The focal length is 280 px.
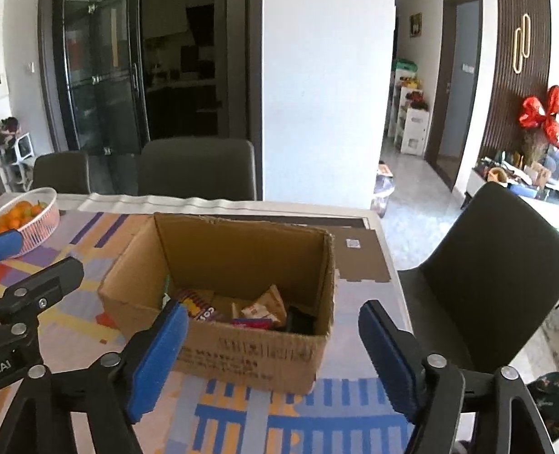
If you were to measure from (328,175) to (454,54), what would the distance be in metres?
2.646

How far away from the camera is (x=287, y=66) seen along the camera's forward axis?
113.2 cm

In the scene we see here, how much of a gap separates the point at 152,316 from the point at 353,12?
133.6 centimetres

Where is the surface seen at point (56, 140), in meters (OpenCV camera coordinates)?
(-1.596, -0.621, 1.465)

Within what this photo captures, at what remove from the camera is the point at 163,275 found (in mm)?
383

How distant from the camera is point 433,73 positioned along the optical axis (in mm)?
2658

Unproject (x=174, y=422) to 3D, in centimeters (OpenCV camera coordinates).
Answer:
(-12.3, 23.4, 25.7)

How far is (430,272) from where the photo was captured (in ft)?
2.423

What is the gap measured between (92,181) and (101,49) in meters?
1.002

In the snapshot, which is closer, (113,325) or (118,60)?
(113,325)

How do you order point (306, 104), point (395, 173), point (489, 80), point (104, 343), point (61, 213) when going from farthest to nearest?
point (395, 173) → point (489, 80) → point (306, 104) → point (61, 213) → point (104, 343)

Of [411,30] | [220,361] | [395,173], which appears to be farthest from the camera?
[411,30]

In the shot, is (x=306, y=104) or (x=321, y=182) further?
(x=321, y=182)

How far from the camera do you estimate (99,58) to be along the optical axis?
48.99 inches

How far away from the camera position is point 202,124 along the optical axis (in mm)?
2314

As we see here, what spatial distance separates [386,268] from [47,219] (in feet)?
2.576

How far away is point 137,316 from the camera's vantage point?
0.776ft

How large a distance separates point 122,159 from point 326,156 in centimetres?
134.2

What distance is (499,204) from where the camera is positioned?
53.8 cm

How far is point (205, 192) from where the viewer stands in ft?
2.562

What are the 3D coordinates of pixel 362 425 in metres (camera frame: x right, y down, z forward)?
(0.100, 0.236, 0.262)

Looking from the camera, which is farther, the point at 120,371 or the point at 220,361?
the point at 220,361

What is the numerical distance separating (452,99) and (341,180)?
2453mm
